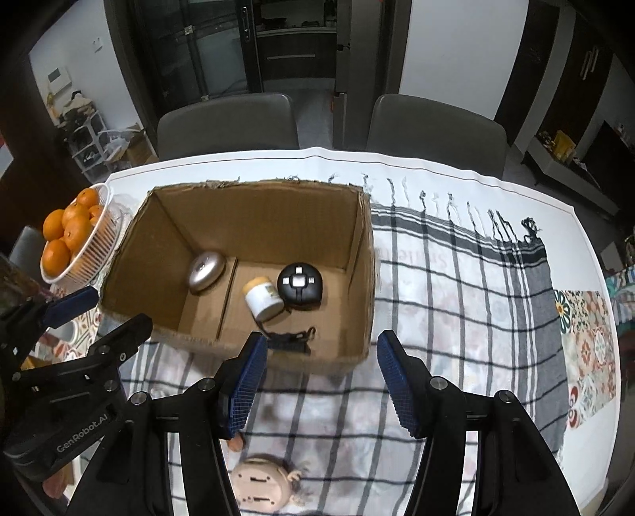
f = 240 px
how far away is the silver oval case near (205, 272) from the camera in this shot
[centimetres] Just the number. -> 28.6
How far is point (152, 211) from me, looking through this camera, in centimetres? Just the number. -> 21.7
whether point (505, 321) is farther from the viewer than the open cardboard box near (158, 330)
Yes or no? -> Yes.
